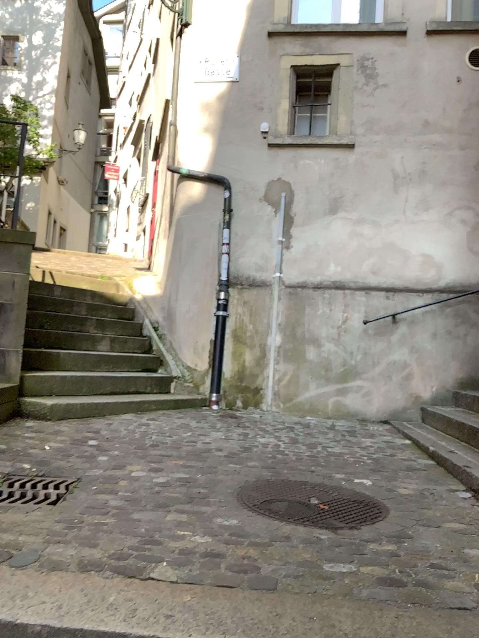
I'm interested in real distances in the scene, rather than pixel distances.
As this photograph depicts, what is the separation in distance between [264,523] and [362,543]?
0.39 metres

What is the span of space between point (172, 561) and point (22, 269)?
3.08 meters

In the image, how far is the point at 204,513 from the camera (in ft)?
7.32

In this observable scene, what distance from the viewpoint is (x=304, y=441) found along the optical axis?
12.6 ft

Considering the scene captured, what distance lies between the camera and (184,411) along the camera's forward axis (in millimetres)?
4871

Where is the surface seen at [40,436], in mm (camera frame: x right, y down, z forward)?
(-1320, 784, 3500)

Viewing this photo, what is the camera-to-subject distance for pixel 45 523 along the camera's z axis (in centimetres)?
203

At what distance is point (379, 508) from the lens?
2432 mm

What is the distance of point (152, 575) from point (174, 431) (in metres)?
2.35

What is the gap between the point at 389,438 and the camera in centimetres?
406

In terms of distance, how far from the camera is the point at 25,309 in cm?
432

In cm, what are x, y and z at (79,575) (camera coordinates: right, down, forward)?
(-49, 79, 163)

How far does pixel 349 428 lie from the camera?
4.42 meters

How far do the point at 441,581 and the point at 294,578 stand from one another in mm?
491

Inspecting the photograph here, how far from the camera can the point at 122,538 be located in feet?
6.31

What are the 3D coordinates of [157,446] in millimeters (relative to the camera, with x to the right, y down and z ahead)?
(-542, 839, 3459)

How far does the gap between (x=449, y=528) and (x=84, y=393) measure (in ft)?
10.1
